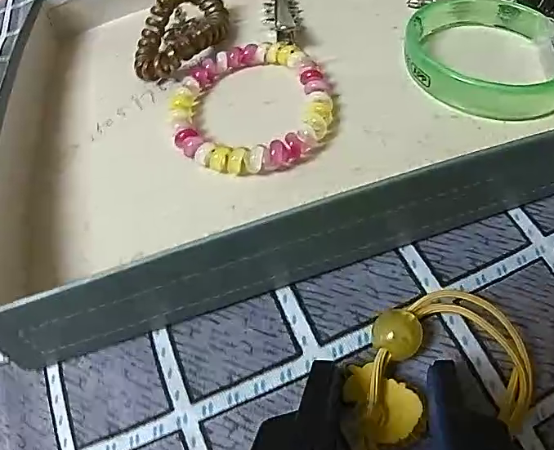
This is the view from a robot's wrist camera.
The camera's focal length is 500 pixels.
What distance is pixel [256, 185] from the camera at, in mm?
It's about 170 mm away.
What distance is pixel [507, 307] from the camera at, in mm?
It's about 132 mm away.
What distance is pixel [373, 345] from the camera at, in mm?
It's about 132 mm away.
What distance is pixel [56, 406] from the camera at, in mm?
It's about 137 mm away.
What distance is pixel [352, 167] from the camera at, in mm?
It's about 168 mm away.
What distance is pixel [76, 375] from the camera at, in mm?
It's about 142 mm away.
